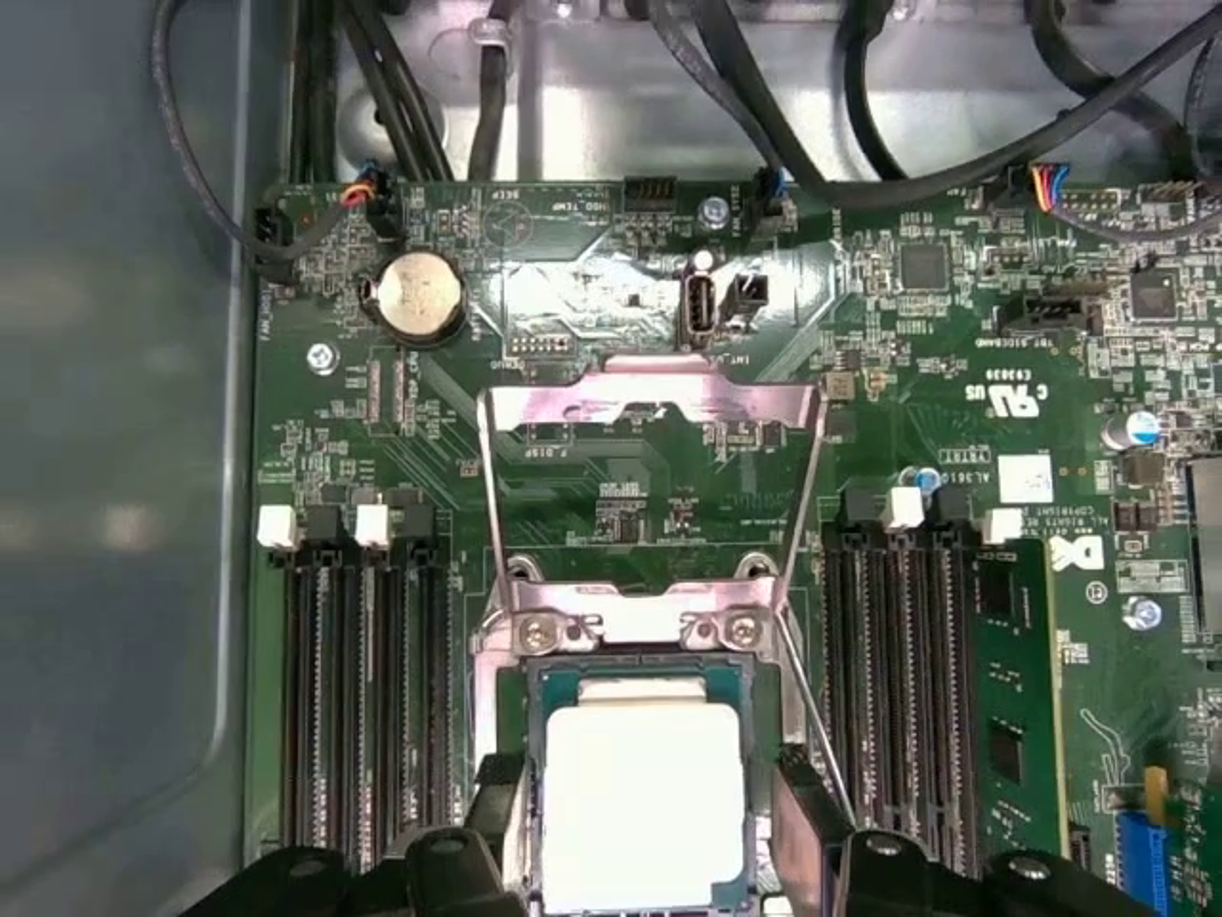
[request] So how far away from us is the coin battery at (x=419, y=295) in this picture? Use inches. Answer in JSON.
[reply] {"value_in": 6.9}
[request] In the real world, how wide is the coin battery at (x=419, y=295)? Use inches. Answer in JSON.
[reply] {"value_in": 0.9}
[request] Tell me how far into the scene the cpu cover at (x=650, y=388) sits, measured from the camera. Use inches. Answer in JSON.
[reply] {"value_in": 7.1}
